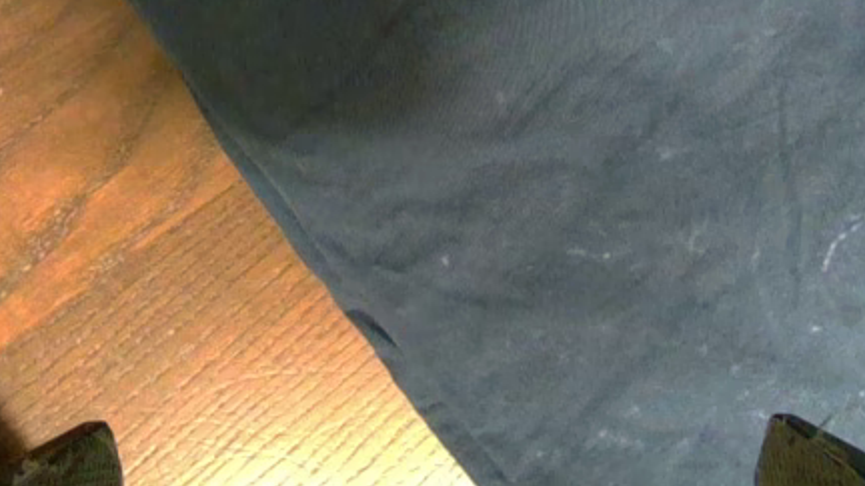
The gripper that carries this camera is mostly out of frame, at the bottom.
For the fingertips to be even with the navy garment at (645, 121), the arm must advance 5.3 inches.
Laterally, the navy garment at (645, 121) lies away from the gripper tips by 2.7 inches to the right.
